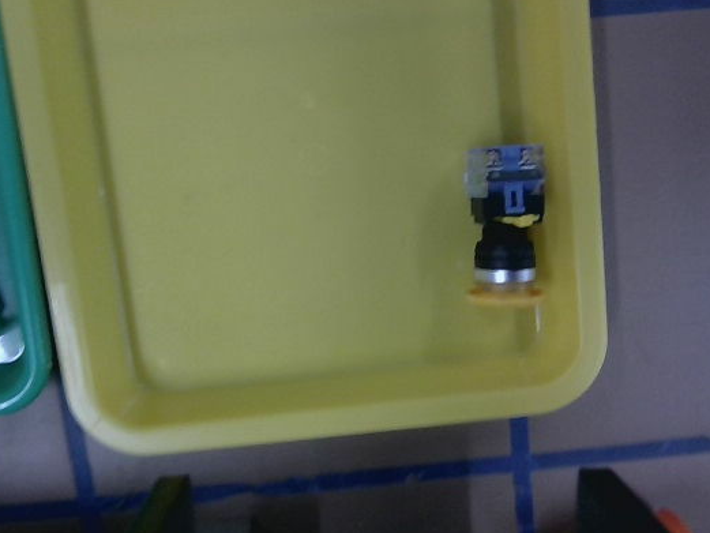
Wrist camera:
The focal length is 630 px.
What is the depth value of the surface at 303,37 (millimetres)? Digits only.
308
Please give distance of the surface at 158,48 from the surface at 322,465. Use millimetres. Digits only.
230
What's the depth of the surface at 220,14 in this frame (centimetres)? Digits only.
30.4
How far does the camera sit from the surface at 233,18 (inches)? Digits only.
12.0
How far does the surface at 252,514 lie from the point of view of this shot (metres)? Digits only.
0.343
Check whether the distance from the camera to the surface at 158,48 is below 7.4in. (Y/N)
N.
